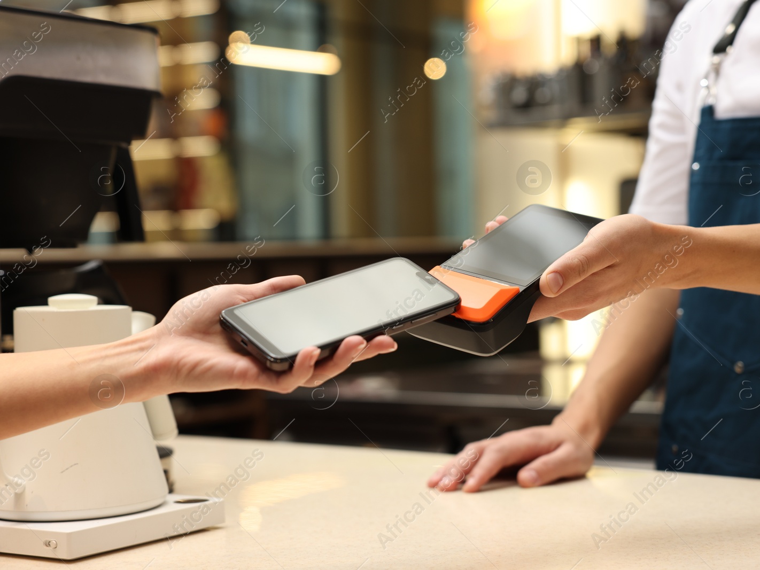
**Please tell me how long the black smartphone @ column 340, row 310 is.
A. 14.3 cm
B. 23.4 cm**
A

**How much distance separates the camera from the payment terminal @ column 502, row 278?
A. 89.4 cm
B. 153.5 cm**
A

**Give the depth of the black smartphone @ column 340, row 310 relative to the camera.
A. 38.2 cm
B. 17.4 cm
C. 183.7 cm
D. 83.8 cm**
D

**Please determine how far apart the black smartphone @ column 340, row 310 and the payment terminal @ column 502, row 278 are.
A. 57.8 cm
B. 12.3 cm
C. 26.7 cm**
B

